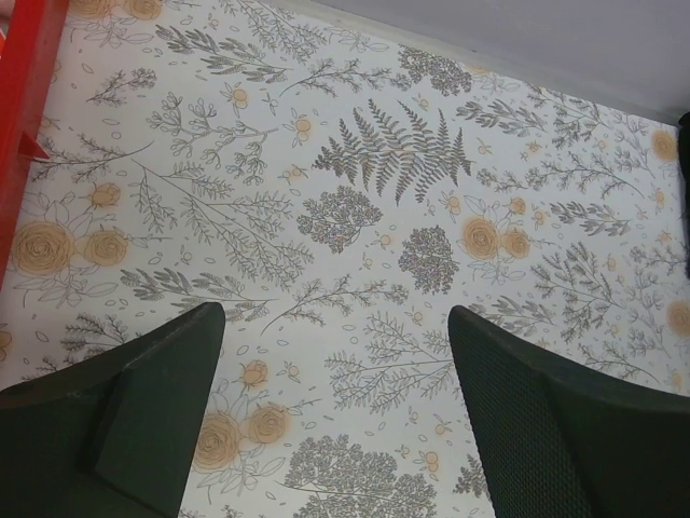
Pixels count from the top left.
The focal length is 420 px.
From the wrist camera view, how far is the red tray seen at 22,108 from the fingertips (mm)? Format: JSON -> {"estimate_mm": 224}
